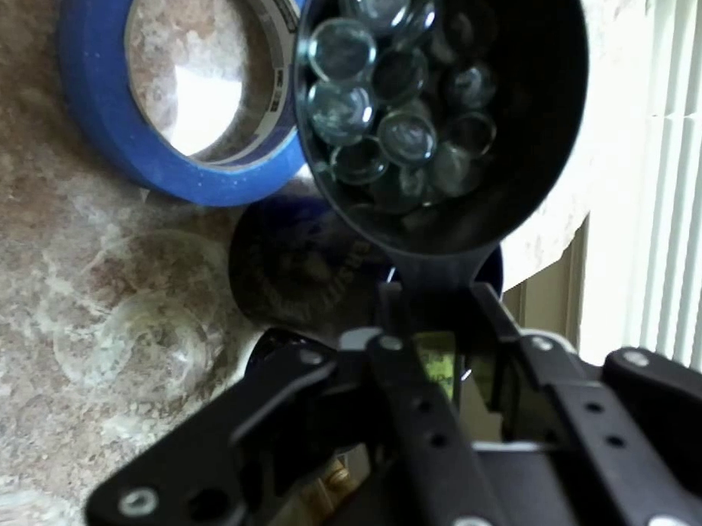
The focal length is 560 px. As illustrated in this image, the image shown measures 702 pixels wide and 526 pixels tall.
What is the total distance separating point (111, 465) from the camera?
238 millimetres

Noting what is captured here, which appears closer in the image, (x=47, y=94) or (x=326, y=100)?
(x=326, y=100)

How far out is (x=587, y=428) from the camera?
0.093 metres

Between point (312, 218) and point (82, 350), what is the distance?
106 mm

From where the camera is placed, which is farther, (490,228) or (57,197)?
(57,197)

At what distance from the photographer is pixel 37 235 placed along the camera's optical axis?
7.77 inches

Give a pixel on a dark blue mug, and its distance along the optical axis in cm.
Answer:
[294,267], 22.3 cm

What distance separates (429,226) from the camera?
177mm

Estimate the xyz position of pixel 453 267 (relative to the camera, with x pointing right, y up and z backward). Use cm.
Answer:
(2.9, -0.1, -16.2)

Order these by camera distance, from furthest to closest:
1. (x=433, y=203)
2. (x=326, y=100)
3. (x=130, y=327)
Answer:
(x=130, y=327)
(x=433, y=203)
(x=326, y=100)

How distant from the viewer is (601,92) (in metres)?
0.485

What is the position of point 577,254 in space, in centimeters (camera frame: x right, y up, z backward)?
(25.9, 1.0, -65.4)

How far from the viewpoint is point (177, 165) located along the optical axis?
203mm

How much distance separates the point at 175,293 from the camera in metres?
0.242

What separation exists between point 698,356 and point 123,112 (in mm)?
681

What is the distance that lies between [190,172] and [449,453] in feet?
0.510

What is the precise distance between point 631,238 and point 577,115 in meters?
0.560

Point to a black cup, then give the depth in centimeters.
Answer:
(536, 132), 17.4 centimeters

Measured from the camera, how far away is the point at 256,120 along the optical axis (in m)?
0.252

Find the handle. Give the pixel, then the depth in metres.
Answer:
[440, 267], 0.161 metres
